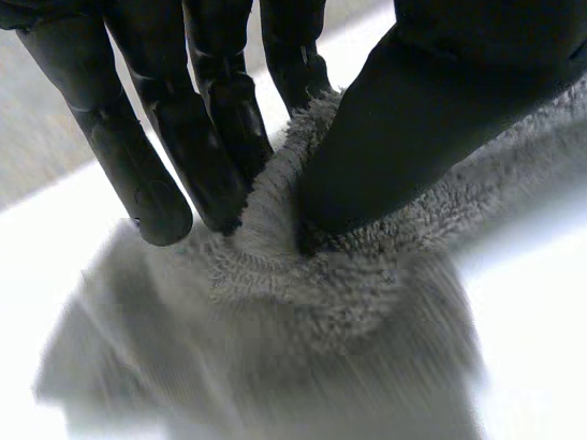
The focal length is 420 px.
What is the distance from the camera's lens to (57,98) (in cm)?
49.2

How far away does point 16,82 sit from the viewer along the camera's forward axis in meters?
0.471

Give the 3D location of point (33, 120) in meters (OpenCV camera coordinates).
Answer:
(-0.308, -0.118, 0.490)

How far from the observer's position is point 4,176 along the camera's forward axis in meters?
0.494

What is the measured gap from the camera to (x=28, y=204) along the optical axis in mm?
465

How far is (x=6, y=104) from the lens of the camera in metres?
0.473

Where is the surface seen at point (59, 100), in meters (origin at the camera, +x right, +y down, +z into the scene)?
(-0.278, -0.142, 0.494)

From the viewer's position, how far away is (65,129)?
0.507 m

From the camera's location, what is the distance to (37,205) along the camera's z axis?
1.467 ft

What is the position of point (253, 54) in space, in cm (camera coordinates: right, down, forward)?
(-5.4, -22.4, 57.5)

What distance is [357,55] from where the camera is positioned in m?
0.458

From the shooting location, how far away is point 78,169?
0.525 m
